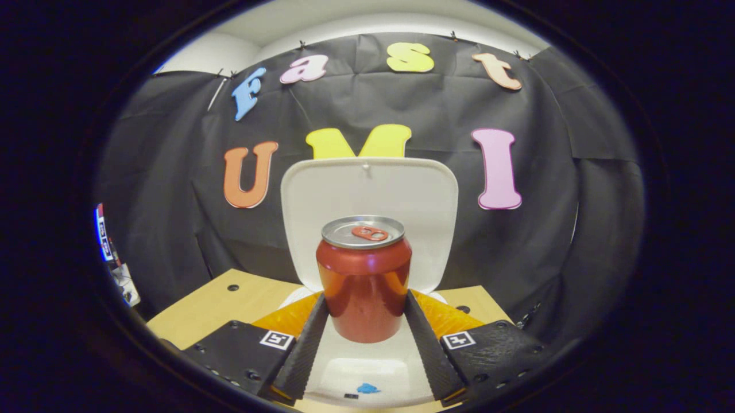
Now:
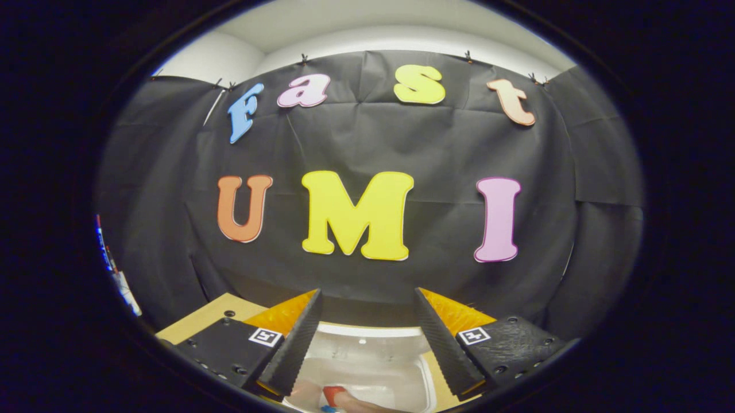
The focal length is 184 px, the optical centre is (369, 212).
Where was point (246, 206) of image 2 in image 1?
[252, 172]
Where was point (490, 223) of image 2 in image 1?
[490, 170]
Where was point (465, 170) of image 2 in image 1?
[460, 124]
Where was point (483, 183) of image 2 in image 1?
[477, 133]
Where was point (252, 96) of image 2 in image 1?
[255, 79]
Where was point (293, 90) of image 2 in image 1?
[294, 69]
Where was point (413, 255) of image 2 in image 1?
hidden
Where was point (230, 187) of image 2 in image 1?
[236, 157]
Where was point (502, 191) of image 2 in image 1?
[497, 141]
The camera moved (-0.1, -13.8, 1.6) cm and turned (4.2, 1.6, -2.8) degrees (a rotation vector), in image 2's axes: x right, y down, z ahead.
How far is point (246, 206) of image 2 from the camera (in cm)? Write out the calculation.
In image 1: (252, 172)
Lens distortion: too large to triangulate
Depth ≈ 60.8 cm
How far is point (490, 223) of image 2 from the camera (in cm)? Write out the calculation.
In image 1: (490, 170)
Lens distortion: too large to triangulate
Depth ≈ 48.6 cm
